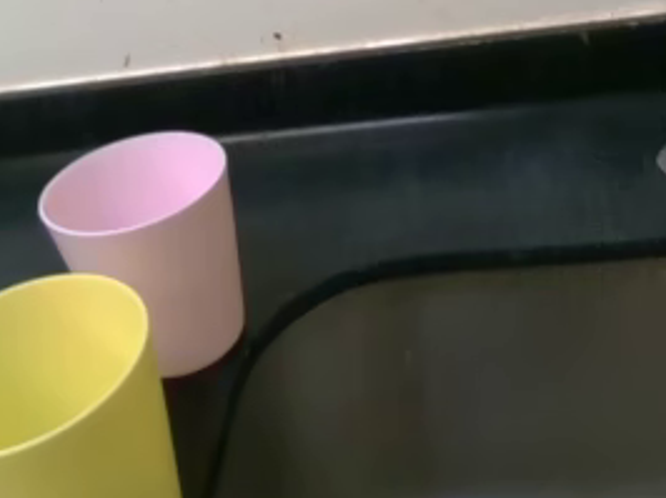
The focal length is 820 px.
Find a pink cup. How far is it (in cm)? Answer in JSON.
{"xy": [151, 191], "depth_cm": 36.5}
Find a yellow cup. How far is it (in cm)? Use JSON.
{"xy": [28, 384], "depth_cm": 27.9}
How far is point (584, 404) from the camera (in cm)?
39.6
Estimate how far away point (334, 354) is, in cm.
37.7
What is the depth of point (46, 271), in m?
0.434
